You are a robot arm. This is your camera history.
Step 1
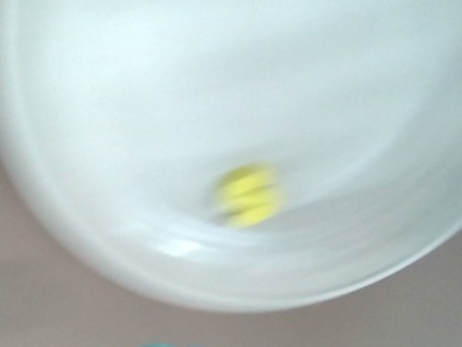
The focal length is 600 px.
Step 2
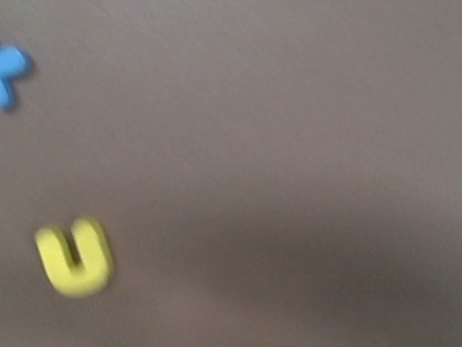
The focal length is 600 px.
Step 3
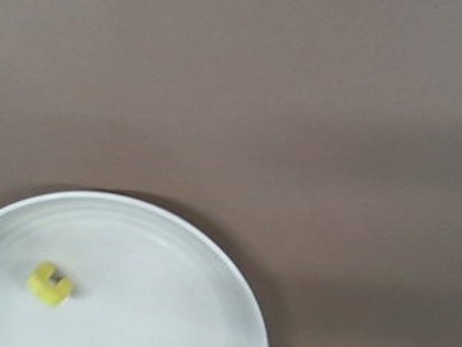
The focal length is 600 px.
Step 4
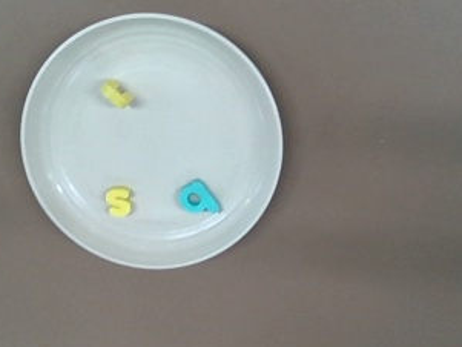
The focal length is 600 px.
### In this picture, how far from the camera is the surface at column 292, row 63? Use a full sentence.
The range from the camera to the surface at column 292, row 63 is 452 millimetres.

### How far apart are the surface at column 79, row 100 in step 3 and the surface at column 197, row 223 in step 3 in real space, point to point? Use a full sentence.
The actual distance between the surface at column 79, row 100 in step 3 and the surface at column 197, row 223 in step 3 is close to 92 millimetres.

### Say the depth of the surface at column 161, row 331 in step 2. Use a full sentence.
From where the picture was taken, the surface at column 161, row 331 in step 2 is about 224 millimetres away.

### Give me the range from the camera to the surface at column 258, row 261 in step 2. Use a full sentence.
Seen from the camera, the surface at column 258, row 261 in step 2 lies at a depth of 220 millimetres.

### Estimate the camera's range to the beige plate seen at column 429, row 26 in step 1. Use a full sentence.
The beige plate seen at column 429, row 26 in step 1 appears at a camera distance of 229 millimetres.

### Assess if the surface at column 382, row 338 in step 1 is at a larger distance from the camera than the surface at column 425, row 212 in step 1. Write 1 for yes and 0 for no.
1

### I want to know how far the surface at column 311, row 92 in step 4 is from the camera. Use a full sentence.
The z-distance from the camera to the surface at column 311, row 92 in step 4 is 458 millimetres.

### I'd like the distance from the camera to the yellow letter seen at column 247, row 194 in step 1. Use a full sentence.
Relative to the camera, the yellow letter seen at column 247, row 194 in step 1 sits at a depth of 242 millimetres.

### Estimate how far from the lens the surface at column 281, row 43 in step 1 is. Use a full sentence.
Along the camera's viewing axis, the surface at column 281, row 43 in step 1 is 221 millimetres out.

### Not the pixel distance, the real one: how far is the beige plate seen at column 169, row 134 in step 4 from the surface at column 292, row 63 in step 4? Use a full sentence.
The beige plate seen at column 169, row 134 in step 4 and the surface at column 292, row 63 in step 4 sit about 108 millimetres from each other.

